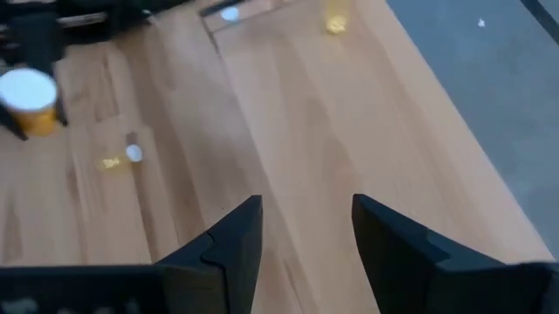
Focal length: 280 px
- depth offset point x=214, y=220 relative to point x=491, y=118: -88 centimeters
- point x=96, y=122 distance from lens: 47 centimeters
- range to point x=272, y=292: 38 centimeters
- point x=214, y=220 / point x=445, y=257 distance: 38 centimeters
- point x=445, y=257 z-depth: 6 centimeters
